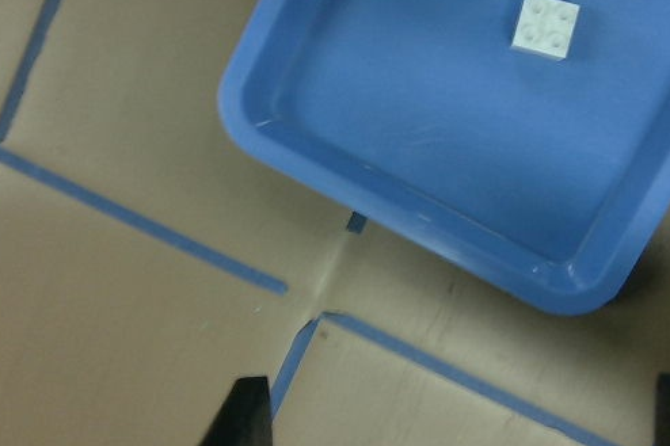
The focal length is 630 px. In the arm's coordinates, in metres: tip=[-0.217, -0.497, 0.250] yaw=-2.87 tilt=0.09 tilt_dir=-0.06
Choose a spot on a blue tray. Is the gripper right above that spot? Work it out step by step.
Blue tray: pixel (376, 86)
Spot straight below the gripper: (470, 214)
Offset right in the picture ≈ -0.062 m
Offset up in the picture ≈ 0.085 m
Picture right, in the arm's axes = (cos(yaw), sin(yaw)) = (cos(-2.87), sin(-2.87)) = (-0.963, -0.268)
Picture up, in the arm's axes = (-sin(yaw), cos(yaw)) = (0.268, -0.963)
Move = offset right · picture right + offset up · picture up = -0.062 · (-0.963, -0.268) + 0.085 · (0.268, -0.963) = (0.082, -0.065) m
Target = tip + move = (-0.217, -0.497) + (0.082, -0.065) = (-0.135, -0.562) m
Distance to move = √(0.082² + (-0.065)²) = 0.105 m
Lined up (within 0.02 m)? 0.105 ≥ 0.02, so no
